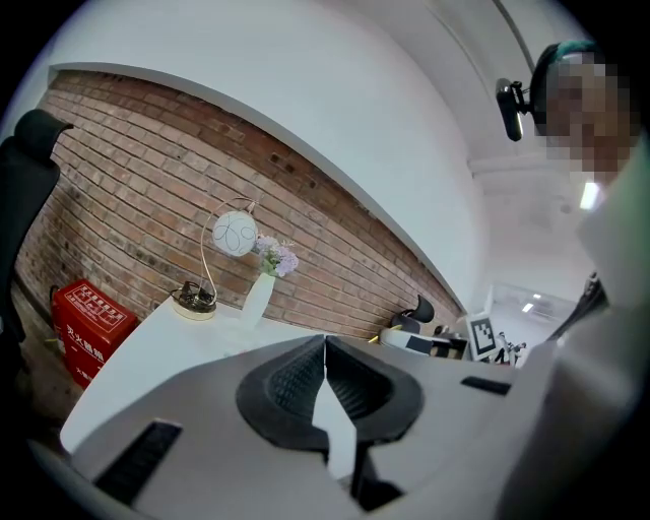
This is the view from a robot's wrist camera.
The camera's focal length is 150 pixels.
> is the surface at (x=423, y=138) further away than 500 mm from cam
yes
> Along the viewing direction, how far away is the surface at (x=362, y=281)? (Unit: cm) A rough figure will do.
86
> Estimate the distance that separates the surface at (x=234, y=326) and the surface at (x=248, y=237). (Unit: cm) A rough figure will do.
31
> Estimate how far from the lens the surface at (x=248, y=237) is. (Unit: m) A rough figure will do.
0.40
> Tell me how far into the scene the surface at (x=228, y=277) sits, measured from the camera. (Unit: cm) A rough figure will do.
55
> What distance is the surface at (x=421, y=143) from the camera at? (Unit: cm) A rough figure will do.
74
